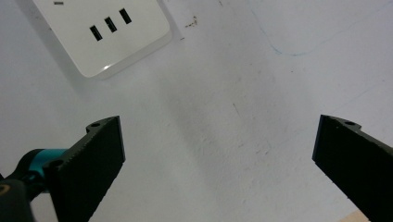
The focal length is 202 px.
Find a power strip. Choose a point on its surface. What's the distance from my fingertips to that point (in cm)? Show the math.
Where the fingertips would meet: pixel (212, 122), depth ≈ 11.2 cm
Power strip: pixel (105, 31), depth ≈ 16.5 cm
Forward = object depth − fingertip depth = 16.5 − 11.2 = 5.3 cm
Right of the fingertips ≈ -8.3 cm
Down from the fingertips ≈ -7.2 cm
Total distance = √(forward² + right² + down²) = √(5.3² + (-8.3)² + (-7.2)²) = 12.2 cm
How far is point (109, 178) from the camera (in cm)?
8.7
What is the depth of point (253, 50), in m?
0.205
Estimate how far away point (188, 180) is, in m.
0.214
